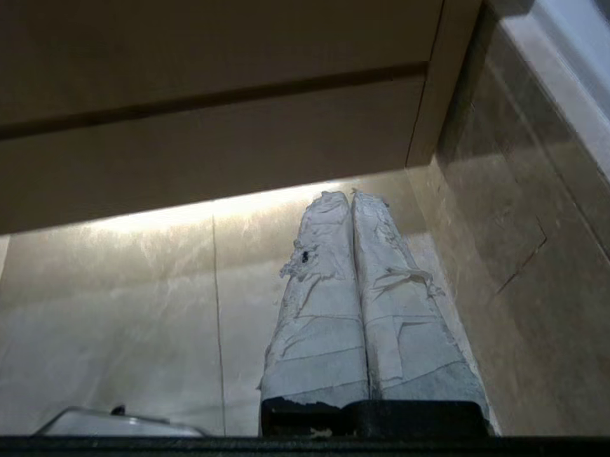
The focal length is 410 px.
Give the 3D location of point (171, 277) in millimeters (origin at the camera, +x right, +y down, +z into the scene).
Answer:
(-340, 128, 1057)

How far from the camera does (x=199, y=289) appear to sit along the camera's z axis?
1035 millimetres

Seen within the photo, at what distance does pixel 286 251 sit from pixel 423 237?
14.28 inches

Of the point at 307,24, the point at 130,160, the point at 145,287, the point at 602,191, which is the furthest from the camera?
the point at 145,287

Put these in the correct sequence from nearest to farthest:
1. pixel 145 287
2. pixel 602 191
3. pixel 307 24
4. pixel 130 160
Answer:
1. pixel 602 191
2. pixel 307 24
3. pixel 130 160
4. pixel 145 287

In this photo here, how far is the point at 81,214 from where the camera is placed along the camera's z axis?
88.0 centimetres

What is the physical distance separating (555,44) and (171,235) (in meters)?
0.948

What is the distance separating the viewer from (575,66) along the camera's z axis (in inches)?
20.21

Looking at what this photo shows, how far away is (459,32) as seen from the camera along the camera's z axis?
641 mm

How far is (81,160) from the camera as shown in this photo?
74.7 centimetres

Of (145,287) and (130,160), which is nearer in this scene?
(130,160)

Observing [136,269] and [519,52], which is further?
[136,269]

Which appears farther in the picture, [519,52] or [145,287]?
[145,287]

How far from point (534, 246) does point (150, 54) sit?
2.050ft

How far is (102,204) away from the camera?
863mm

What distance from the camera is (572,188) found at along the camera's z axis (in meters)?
0.488

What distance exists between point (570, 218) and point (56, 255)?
46.50 inches

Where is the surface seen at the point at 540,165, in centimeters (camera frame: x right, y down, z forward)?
(31.9, -8.5, 54.1)

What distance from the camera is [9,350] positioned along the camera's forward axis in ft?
3.247

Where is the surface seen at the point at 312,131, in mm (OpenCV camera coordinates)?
(16, -184, 779)

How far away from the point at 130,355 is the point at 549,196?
91.8cm

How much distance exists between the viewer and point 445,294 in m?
0.969

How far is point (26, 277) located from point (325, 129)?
2.928 ft
